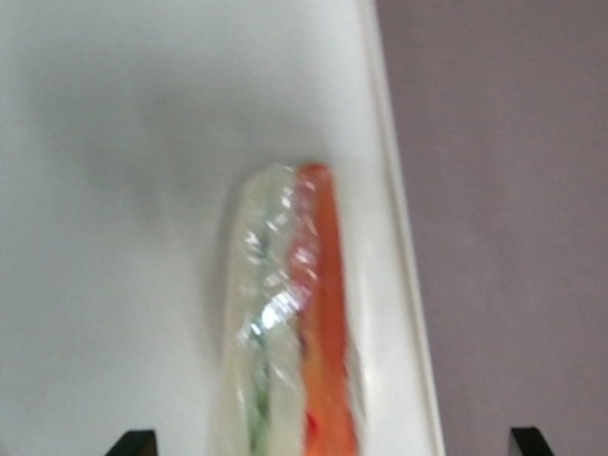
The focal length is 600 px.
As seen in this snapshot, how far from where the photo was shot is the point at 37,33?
288 mm

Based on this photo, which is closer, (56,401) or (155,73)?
(155,73)

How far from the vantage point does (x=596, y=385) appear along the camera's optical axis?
291mm

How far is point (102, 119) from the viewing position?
0.955 ft

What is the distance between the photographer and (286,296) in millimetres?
283

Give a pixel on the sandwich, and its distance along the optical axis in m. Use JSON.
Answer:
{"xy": [285, 339], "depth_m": 0.288}

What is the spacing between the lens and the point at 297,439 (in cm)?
29.6

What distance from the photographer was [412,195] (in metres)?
0.286

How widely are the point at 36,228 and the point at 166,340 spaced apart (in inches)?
3.21

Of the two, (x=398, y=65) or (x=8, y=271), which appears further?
(x=8, y=271)

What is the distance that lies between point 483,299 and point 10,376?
237mm

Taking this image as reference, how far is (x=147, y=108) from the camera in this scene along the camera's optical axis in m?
0.289

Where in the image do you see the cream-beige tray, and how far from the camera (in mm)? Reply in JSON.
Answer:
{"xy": [61, 136], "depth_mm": 293}

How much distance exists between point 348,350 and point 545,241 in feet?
0.364

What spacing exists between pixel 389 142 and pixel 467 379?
12.6 centimetres

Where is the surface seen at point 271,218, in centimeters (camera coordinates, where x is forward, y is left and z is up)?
(28.9, 1.5, 0.4)

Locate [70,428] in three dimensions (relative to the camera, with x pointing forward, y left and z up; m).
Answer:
(0.312, 0.116, -0.101)

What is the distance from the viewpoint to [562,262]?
0.284m
